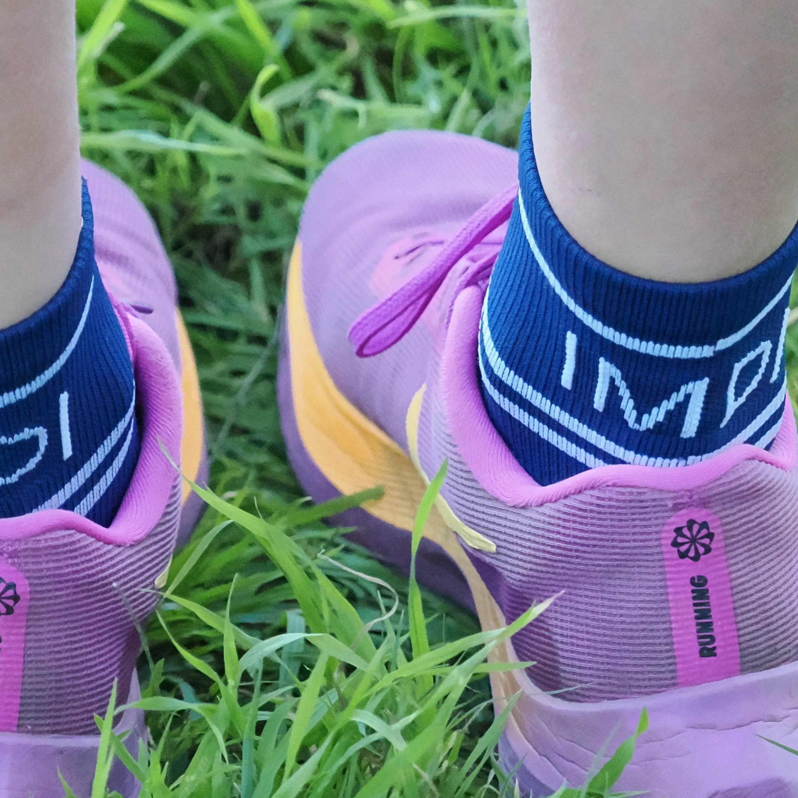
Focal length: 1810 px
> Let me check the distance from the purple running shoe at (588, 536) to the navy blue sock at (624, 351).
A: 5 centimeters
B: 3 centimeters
A: 5 centimeters
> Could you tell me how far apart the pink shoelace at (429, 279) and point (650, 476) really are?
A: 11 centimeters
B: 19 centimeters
A: 11 centimeters
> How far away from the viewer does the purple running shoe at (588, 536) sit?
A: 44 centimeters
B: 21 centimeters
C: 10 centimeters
A: 44 centimeters
